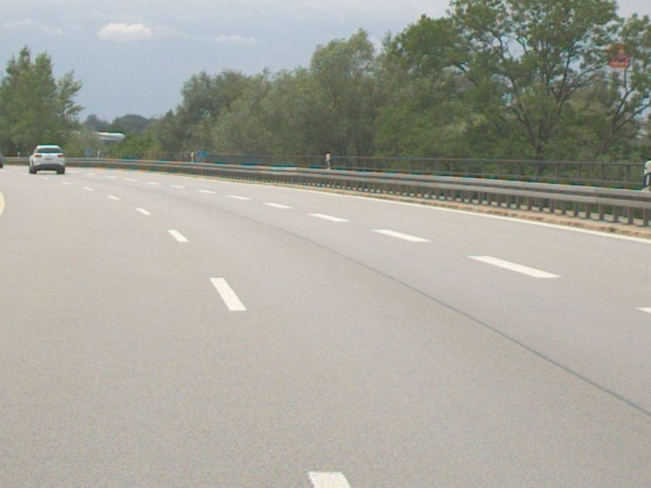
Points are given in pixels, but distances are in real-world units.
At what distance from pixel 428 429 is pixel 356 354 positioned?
5.06m

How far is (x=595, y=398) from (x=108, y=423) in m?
3.16

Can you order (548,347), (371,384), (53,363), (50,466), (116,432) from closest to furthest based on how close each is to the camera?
(50,466) → (116,432) → (371,384) → (53,363) → (548,347)

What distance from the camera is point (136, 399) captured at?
1551 centimetres

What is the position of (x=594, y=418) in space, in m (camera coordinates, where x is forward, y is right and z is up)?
(14.85, 1.50, -0.97)

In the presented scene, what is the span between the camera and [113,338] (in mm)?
20065

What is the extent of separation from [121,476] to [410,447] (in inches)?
76.5

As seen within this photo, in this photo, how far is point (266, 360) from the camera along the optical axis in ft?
60.6

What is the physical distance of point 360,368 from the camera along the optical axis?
17773mm

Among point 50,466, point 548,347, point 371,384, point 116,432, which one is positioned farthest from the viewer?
point 548,347

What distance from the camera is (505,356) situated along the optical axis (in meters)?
19.1

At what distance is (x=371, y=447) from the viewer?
13.5 meters

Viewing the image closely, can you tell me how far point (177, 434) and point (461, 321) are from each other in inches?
353

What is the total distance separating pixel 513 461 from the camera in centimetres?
1279

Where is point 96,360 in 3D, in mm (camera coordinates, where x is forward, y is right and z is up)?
(18301, -1579, -805)

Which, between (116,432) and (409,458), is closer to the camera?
(409,458)

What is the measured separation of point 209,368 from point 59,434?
3.84 metres

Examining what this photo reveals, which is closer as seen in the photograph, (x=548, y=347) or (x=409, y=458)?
(x=409, y=458)

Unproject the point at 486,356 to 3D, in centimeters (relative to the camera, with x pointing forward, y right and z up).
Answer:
(1911, 116, -80)

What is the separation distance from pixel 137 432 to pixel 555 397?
3.23 meters

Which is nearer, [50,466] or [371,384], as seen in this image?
[50,466]

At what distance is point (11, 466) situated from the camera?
1261cm

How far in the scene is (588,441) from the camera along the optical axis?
538 inches
